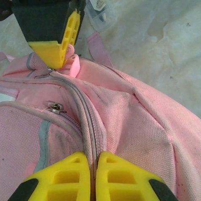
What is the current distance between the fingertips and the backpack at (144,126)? roughly 4.6 cm
